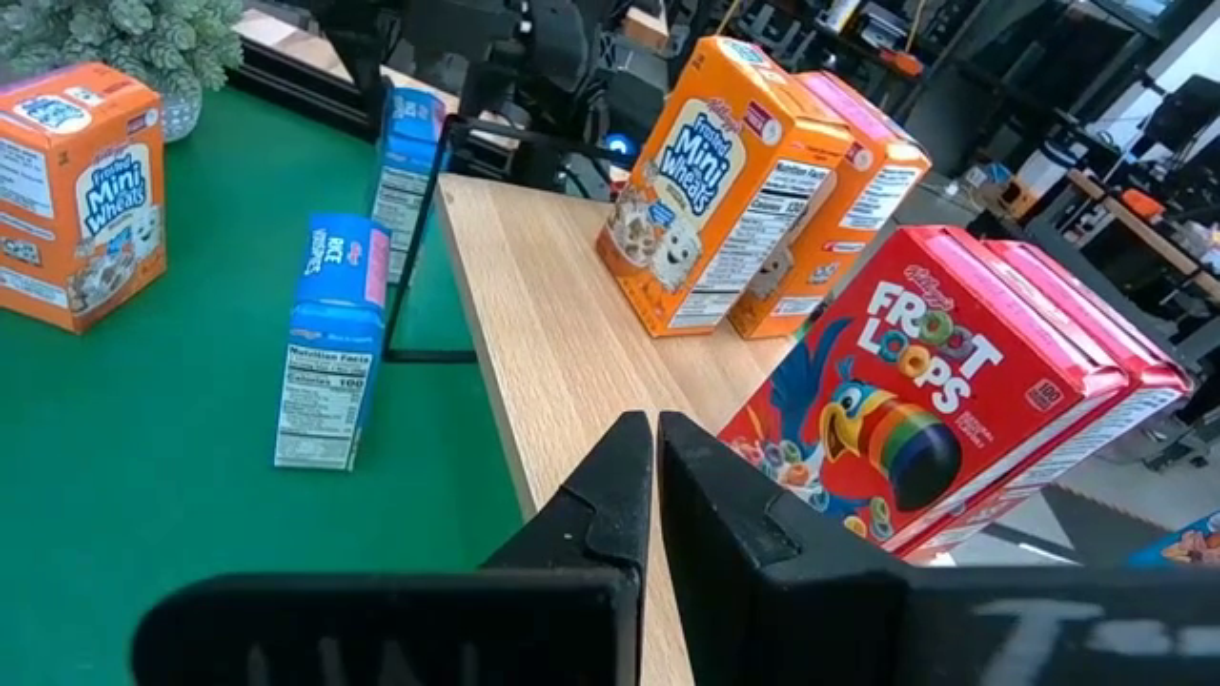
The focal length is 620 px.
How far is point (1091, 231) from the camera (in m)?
3.371
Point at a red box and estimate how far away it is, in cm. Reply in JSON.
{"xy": [929, 383], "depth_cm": 19.4}
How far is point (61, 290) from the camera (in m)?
0.319
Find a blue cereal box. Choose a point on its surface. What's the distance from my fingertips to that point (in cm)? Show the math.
Where the fingertips would meet: at (667, 445), depth ≈ 10.9 cm
Blue cereal box: at (336, 324), depth ≈ 27.0 cm
Ahead = object depth − fingertip depth = 27.0 − 10.9 = 16.1 cm
Right of the fingertips ≈ -12.8 cm
Down from the fingertips ≈ -2.5 cm
Total distance = √(ahead² + right² + down²) = √(16.1² + (-12.8)² + (-2.5)²) = 20.7 cm
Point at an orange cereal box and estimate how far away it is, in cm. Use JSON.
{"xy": [883, 168], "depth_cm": 27.5}
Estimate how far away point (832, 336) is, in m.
0.221
